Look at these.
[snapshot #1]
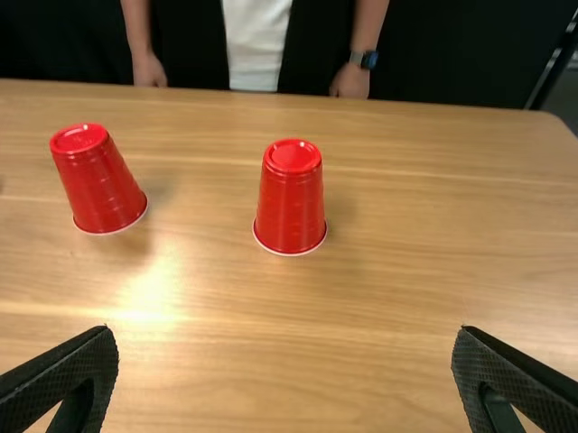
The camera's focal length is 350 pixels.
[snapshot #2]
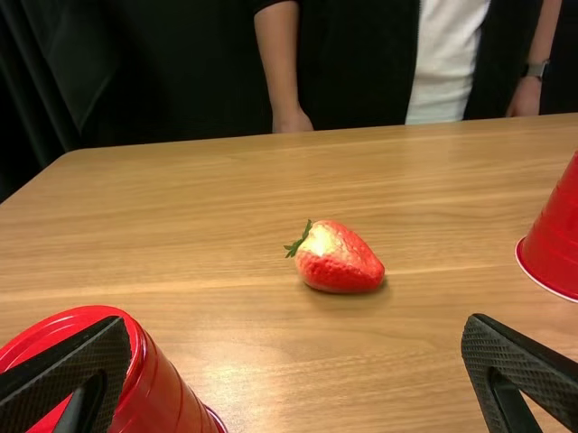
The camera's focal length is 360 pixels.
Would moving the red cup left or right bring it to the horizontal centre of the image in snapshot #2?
left
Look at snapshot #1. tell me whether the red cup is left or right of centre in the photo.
left
